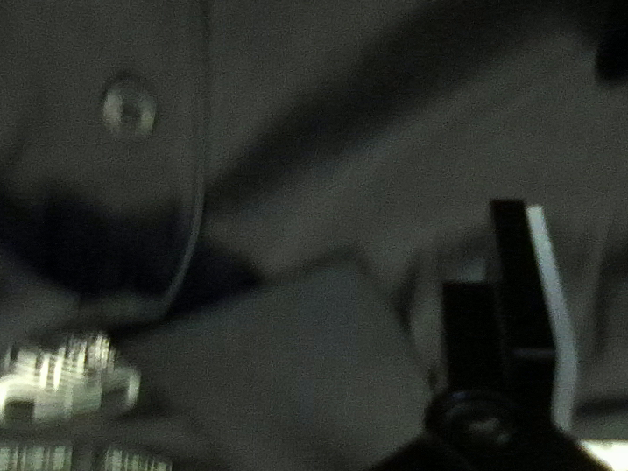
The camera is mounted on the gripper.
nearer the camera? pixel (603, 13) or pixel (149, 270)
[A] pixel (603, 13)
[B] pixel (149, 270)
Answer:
[A]
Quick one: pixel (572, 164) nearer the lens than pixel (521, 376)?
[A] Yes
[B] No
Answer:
[B]
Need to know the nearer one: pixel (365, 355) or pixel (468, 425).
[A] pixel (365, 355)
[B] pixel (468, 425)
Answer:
[B]
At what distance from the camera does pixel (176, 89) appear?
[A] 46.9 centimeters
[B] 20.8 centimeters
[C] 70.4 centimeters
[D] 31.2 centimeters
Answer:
[B]
